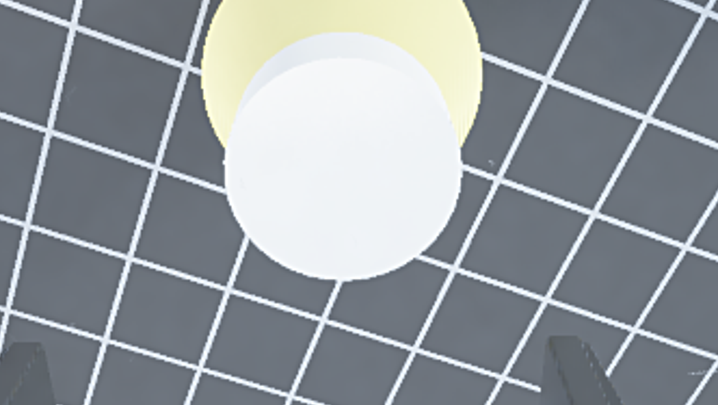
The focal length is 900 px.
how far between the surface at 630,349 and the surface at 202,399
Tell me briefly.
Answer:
Close to 139 millimeters.
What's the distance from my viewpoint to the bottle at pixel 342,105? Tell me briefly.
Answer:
About 110 millimeters from the camera.
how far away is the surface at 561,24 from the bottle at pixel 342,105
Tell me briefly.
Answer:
approx 148 millimeters
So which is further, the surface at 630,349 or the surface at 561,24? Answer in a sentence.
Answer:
The surface at 630,349 is the more distant one.
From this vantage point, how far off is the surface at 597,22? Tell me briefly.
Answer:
Estimated at 243 millimeters.
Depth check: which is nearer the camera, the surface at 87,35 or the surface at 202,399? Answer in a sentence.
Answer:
The nearer one is the surface at 87,35.
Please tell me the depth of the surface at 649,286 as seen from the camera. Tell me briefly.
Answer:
276 millimeters from the camera.
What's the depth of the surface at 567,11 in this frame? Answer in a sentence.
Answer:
It's 242 millimeters away.
